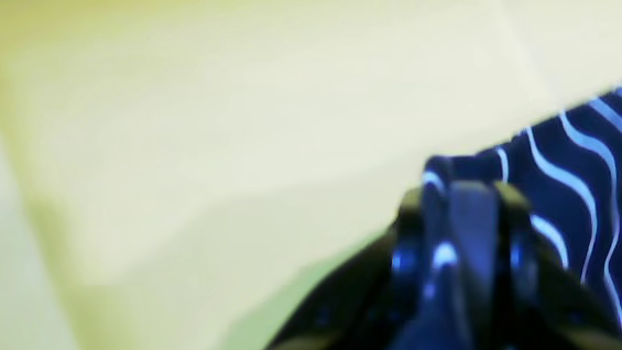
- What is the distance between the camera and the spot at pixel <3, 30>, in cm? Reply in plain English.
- Roughly 24.0 cm.
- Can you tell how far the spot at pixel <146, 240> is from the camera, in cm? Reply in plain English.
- Looks like 21.9 cm.
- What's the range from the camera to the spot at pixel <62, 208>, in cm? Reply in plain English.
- Roughly 21.9 cm from the viewpoint.
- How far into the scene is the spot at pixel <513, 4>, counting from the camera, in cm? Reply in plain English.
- It's 29.4 cm away.
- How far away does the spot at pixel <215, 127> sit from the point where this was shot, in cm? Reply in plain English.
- 24.2 cm or so.
